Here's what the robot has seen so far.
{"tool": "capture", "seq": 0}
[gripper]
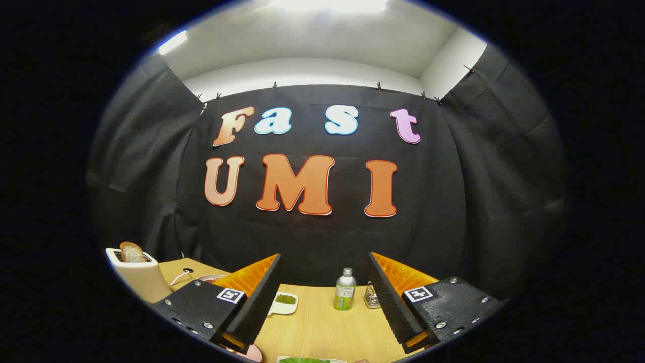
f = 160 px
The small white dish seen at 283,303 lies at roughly 37.1 centimeters from the camera.
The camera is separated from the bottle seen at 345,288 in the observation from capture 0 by 35.5 centimeters.
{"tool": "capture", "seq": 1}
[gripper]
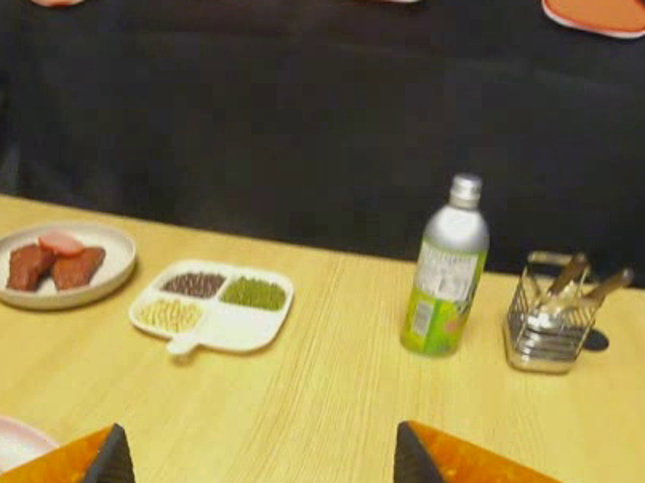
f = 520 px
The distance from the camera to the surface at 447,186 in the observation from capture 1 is 70.6 centimeters.
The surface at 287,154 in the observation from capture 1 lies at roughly 75.8 centimeters from the camera.
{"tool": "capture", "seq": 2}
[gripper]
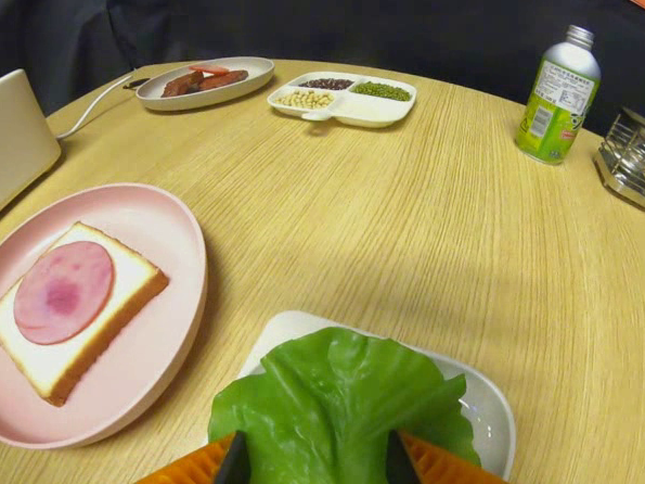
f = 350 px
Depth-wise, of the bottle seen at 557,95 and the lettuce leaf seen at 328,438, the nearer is the lettuce leaf.
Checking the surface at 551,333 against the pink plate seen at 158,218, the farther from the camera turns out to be the pink plate seen at 158,218.
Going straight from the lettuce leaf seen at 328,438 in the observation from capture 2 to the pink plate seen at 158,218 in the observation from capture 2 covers 19.4 centimeters.
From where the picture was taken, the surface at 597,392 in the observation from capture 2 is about 15.0 centimeters away.
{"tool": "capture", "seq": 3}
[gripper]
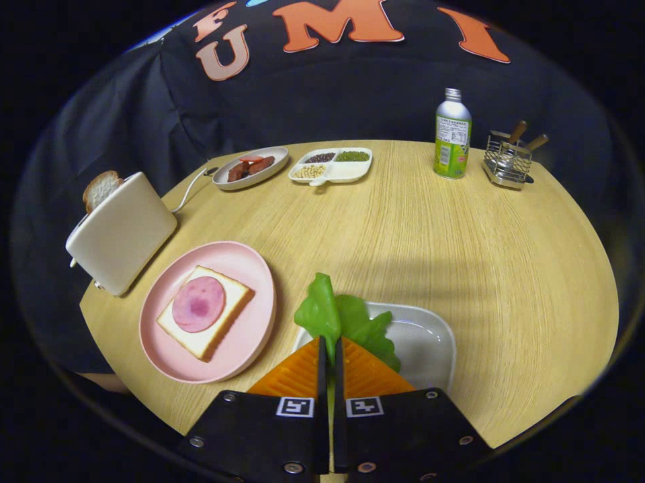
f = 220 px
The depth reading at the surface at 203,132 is 83.9 centimeters.
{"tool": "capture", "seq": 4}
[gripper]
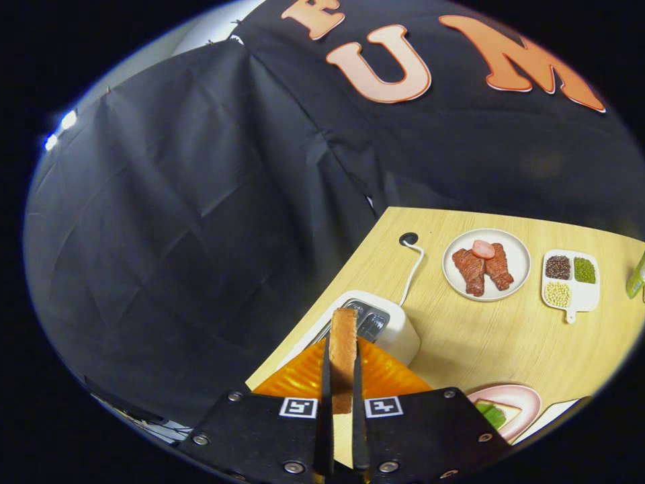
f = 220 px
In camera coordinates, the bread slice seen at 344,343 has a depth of 11.8 centimeters.
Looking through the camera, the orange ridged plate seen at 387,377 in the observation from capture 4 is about 8.3 centimeters away.
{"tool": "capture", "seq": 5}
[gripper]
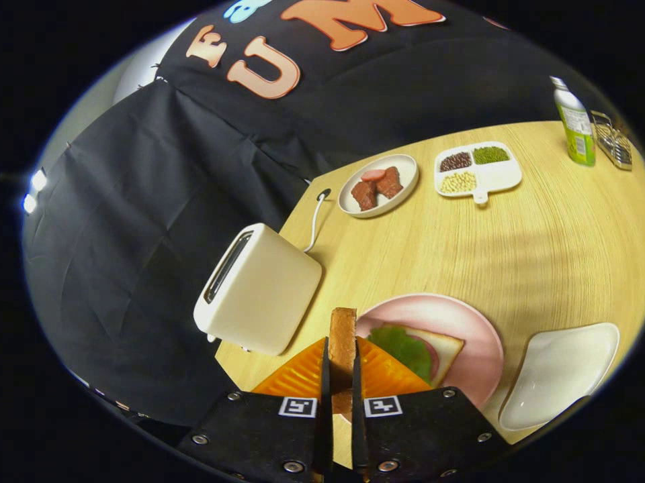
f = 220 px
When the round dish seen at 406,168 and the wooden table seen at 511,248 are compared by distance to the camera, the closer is the wooden table.
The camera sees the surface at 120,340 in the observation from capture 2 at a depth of 17.5 centimeters.
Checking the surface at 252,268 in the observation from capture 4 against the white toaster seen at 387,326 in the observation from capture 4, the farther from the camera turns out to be the surface at 252,268 in the observation from capture 4.
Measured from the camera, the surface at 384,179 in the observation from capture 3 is 35.8 centimeters away.
